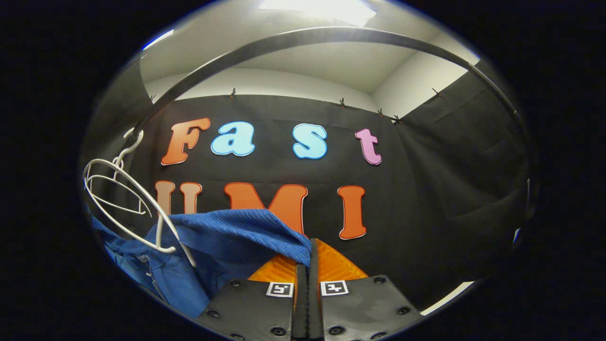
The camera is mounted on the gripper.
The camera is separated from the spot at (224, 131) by 62.7 centimetres.
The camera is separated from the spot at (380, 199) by 67.2 centimetres.
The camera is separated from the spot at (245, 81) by 122.0 centimetres.
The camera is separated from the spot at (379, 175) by 72.4 centimetres.
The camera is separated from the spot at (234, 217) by 13.1 centimetres.
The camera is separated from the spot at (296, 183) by 60.1 centimetres.
